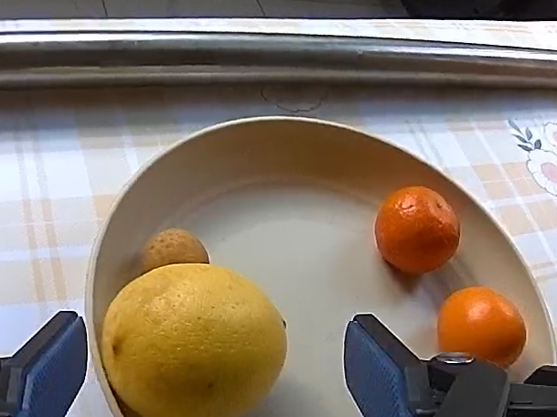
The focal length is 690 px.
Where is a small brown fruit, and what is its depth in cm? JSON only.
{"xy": [171, 247], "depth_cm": 25.0}
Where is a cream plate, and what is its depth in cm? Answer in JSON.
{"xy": [283, 197], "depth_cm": 30.6}
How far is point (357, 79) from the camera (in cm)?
36.9
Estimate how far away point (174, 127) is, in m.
0.325
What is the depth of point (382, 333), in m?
0.130
